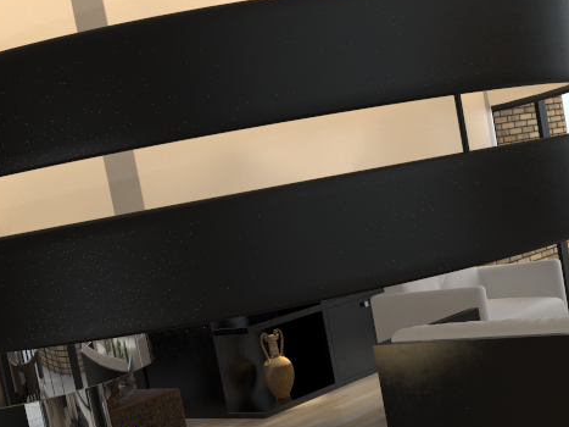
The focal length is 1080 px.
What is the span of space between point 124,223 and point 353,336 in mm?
7500

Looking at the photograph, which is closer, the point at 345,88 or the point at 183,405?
the point at 345,88

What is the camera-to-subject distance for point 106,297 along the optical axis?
585 millimetres

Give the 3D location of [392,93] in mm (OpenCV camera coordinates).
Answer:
(59, -65, 591)

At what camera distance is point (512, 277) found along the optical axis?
7.02m

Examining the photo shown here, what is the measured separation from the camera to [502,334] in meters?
4.31

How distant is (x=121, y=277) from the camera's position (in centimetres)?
58

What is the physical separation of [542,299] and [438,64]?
6.32 metres

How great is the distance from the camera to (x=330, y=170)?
0.65 meters

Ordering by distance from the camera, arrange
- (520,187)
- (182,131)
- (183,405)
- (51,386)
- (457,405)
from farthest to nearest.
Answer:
(183,405) → (457,405) → (51,386) → (520,187) → (182,131)

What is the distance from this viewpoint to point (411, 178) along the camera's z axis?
0.59m

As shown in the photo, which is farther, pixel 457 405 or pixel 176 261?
pixel 457 405

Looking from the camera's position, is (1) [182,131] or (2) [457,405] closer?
(1) [182,131]

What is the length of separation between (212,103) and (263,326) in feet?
22.3

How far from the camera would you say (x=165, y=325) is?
22.8 inches

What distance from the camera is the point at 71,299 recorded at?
593 mm

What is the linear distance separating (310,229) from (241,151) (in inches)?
3.5

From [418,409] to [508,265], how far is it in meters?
2.66

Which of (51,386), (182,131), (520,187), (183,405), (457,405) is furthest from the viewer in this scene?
(183,405)

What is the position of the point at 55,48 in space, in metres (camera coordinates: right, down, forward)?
(-0.12, -0.09, 0.58)

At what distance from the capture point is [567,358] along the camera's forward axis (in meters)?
4.07

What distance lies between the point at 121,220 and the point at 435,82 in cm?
19

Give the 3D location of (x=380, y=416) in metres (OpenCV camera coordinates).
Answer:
(0.60, 1.27, 6.62)
